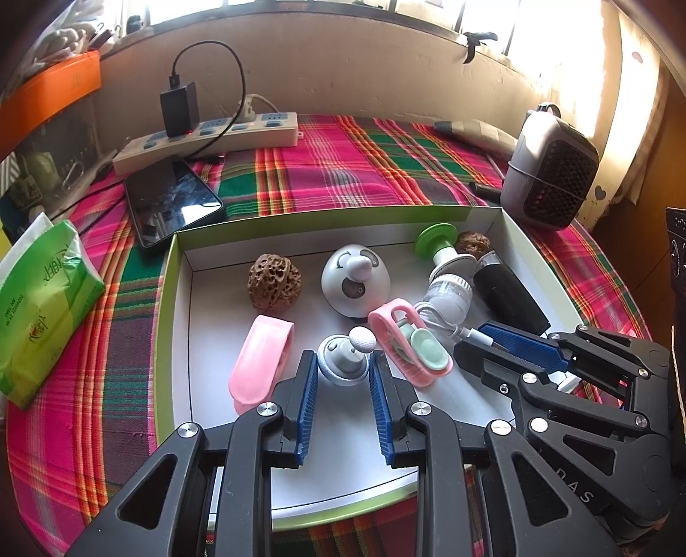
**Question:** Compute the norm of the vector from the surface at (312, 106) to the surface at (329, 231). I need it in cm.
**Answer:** The distance from the surface at (312, 106) to the surface at (329, 231) is 36.2 cm.

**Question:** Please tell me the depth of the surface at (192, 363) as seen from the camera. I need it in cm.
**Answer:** In this image, the depth of the surface at (192, 363) is roughly 11.8 cm.

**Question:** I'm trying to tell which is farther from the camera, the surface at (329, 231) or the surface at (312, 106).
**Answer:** Given the surface at (329, 231) and the surface at (312, 106), the farther one from the lens is the surface at (312, 106).

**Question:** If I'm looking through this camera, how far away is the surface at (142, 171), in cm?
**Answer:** From the viewpoint of this photo, the surface at (142, 171) is 21.3 cm away.

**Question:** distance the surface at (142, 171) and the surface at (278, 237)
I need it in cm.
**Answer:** Going straight from the surface at (142, 171) to the surface at (278, 237) covers 22.5 cm.

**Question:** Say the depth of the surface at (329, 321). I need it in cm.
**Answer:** From the lens, the surface at (329, 321) is about 14.4 cm away.

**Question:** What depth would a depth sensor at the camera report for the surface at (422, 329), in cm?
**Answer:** From where the picture was taken, the surface at (422, 329) is about 12.2 cm away.

